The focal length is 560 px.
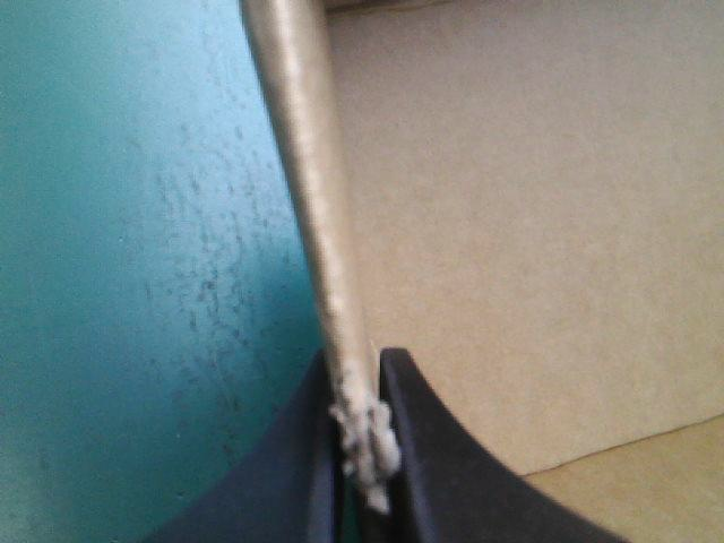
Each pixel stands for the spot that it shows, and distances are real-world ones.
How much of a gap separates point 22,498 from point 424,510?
0.773 feet

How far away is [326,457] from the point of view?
77mm

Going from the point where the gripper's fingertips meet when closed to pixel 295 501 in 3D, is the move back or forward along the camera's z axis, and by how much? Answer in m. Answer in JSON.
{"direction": "back", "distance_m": 0.054}

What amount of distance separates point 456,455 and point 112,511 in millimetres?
215

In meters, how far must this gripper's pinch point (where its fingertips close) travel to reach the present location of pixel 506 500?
0.057

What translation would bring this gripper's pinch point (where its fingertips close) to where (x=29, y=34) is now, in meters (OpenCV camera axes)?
(-0.164, -0.135, 0.160)

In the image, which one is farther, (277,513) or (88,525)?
(88,525)

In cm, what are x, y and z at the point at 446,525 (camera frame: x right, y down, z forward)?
(0.9, 3.0, 6.0)

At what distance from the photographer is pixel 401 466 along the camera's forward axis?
0.251 ft

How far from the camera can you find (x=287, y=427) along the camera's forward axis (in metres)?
0.086

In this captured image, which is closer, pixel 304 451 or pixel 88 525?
pixel 304 451

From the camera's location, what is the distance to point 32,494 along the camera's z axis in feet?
0.766

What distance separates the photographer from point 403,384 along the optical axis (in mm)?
98

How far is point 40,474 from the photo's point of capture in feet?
0.773

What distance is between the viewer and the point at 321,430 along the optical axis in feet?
0.276

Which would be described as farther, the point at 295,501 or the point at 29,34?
the point at 29,34

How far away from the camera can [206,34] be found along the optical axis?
0.298m

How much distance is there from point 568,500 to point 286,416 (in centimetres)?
14.2

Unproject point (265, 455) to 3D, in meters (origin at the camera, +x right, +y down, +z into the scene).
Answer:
(-0.013, 0.029, 0.078)

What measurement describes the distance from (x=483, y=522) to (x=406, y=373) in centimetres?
4.3

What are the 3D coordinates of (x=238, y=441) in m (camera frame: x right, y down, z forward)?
(-0.054, 0.090, 0.254)

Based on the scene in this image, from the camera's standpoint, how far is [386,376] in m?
0.102

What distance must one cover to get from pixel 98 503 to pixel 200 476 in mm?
42

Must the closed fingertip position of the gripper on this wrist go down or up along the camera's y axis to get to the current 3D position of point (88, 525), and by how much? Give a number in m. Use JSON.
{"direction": "down", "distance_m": 0.085}
